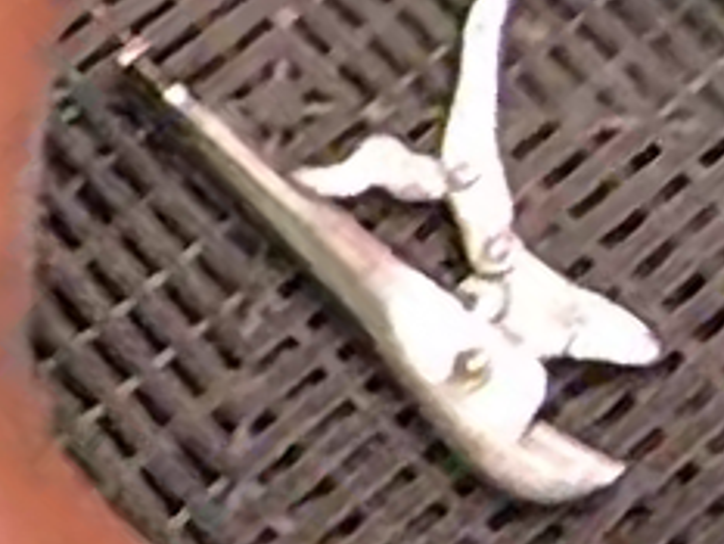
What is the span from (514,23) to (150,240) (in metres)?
0.131

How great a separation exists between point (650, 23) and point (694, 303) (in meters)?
0.091

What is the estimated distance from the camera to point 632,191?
534 millimetres

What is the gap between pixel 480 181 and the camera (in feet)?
1.692

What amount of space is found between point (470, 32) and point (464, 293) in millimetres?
84

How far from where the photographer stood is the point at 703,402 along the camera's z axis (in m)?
0.508

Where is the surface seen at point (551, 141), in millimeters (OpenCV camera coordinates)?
(58, -40, 535)

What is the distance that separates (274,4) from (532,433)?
16.5 cm

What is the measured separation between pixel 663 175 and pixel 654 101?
0.024 metres

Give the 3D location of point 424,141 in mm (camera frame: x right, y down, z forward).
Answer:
(19, -40, 541)

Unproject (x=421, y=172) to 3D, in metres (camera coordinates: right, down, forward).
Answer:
(0.017, -0.029, 0.520)

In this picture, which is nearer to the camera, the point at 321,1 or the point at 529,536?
the point at 529,536

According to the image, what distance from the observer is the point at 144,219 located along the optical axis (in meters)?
0.534

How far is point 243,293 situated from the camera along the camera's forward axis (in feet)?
1.726

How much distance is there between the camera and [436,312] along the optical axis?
1.650 feet

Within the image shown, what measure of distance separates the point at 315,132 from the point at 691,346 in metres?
0.130

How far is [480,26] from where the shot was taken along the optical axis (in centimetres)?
53.6

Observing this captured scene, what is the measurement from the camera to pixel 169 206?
0.535 m

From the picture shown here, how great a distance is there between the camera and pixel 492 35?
0.534 meters
